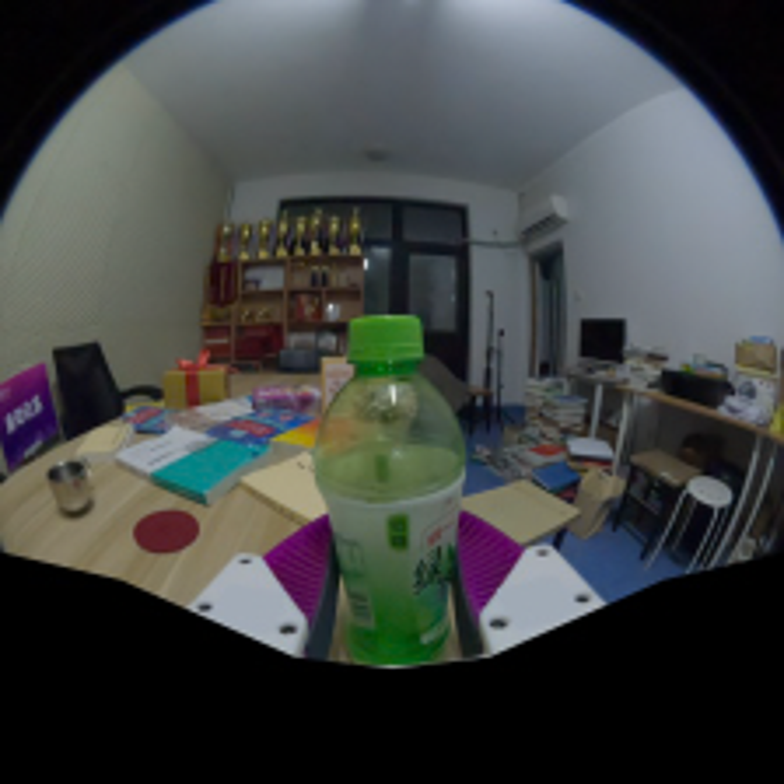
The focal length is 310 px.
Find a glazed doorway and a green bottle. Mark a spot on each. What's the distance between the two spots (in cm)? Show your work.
Glazed doorway: at (428, 274), depth ≈ 330.4 cm
Green bottle: at (390, 491), depth ≈ 8.9 cm
Gap across the image ≈ 140.4 cm
Depth gap = 330.4 - 8.9 = 321.5 cm
Total distance = √(gap across the image² + depth gap²) = √(140.4² + 321.5²) = 350.8 cm
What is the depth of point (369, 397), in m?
0.098
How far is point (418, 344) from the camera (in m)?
0.105
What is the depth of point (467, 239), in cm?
325.6
